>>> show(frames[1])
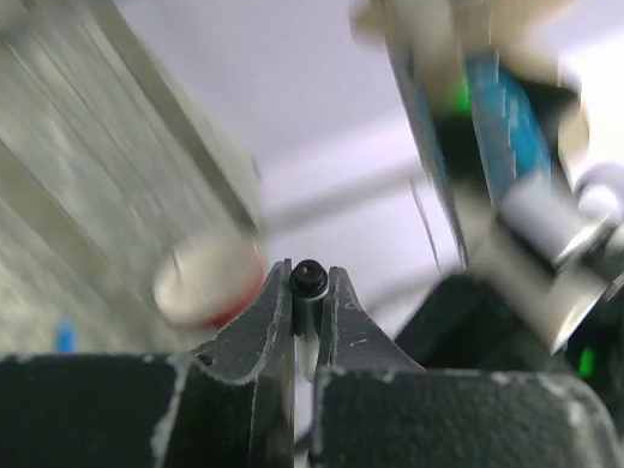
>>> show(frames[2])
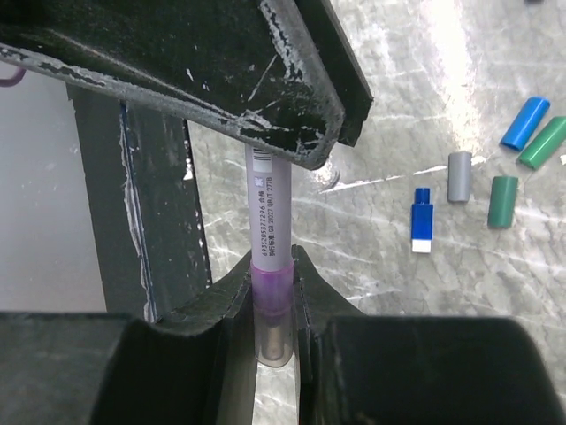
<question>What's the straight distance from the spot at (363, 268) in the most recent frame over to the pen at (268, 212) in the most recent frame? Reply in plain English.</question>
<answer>Close to 171 mm.</answer>
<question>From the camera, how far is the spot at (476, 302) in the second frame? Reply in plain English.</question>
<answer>That's 221 mm.</answer>
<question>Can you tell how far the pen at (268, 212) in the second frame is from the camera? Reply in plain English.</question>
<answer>I'd say 90 mm.</answer>
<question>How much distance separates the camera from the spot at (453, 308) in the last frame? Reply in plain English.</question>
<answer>Depth: 226 mm.</answer>
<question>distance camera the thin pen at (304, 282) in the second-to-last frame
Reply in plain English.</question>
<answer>The camera is 122 mm from the thin pen at (304, 282) in the second-to-last frame.</answer>
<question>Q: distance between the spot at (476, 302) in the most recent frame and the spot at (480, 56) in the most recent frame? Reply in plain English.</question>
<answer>About 156 mm.</answer>
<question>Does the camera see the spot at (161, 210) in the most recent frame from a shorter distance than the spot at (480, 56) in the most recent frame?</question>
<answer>No.</answer>
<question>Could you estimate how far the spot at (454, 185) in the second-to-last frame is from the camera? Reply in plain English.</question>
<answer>367 mm or so.</answer>
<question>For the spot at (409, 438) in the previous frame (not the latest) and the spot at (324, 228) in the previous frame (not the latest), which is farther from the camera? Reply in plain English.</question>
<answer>It's the spot at (324, 228) in the previous frame (not the latest).</answer>
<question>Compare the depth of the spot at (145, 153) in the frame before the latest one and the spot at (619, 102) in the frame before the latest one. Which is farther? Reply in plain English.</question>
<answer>The spot at (619, 102) in the frame before the latest one, it's more distant.</answer>
